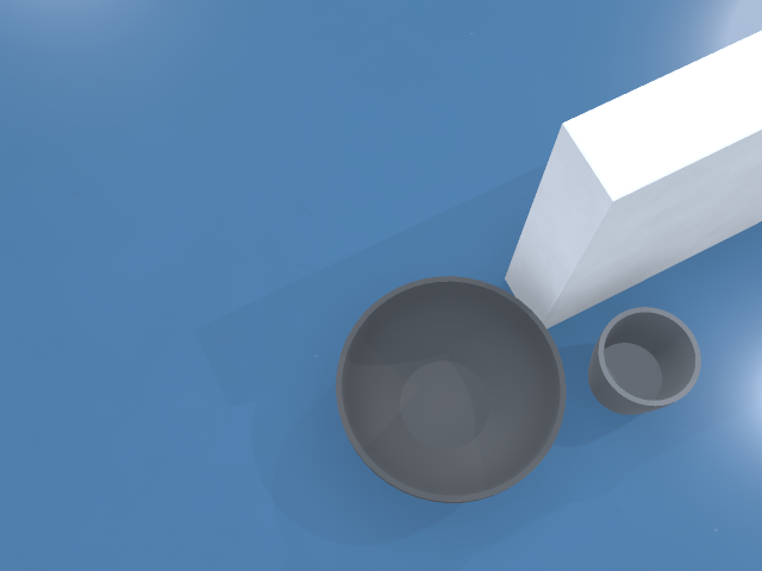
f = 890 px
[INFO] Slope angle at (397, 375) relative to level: 34 deg
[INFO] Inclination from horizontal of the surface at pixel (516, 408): 42 deg
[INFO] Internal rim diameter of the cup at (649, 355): 4.0 cm
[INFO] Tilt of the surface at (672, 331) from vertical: 3 deg
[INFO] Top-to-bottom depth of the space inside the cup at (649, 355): 3.8 cm
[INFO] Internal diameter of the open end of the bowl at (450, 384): 9.5 cm
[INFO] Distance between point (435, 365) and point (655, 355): 10.7 cm
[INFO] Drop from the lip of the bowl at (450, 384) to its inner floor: 4.3 cm
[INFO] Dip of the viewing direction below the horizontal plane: 71 deg
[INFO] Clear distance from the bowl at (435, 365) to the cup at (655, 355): 1.7 cm
